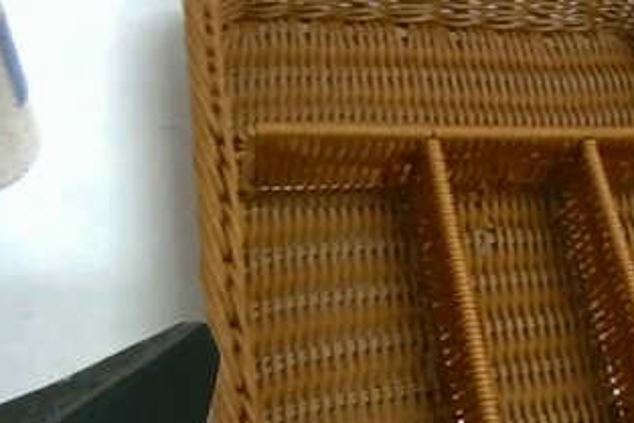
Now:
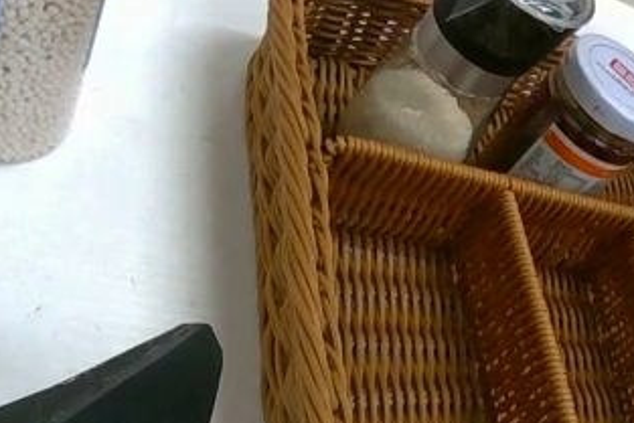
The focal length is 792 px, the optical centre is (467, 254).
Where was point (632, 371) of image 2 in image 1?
[594, 287]
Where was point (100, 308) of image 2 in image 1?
[79, 305]
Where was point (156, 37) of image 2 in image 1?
[114, 36]
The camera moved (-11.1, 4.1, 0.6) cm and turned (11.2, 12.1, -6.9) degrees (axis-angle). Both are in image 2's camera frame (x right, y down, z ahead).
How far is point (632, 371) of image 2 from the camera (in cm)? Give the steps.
Same point in image 1: (594, 287)
Lens distortion: small
With the camera's turn undone = (594, 287) rotated by (-11.2, -12.1, 6.9) degrees = (412, 450)
Parallax in x = 412 − 632 = -220 px
Pixels from centre = 412 − 467 = -55 px
Depth = (focal length × move right − pixels from centre × move ahead) / parallax = (792 × (-11.1) − (-55) × 0.6) / (-220) = (-8791.2 − (-33)) / (-220) = -8758.2 / (-220) = 39.8 cm
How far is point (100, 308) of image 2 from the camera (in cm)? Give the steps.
Same point in image 1: (79, 305)
Lens distortion: small
With the camera's turn undone = (79, 305) rotated by (-11.2, -12.1, 6.9) degrees = (-187, 417)
Parallax in x = -187 − 100 = -287 px
Pixels from centre = -187 − 467 = -654 px
Depth = (focal length × move right − pixels from centre × move ahead) / parallax = (792 × (-11.1) − (-654) × 0.6) / (-287) = (-8791.2 − (-392.4)) / (-287) = -8398.8 / (-287) = 29.3 cm
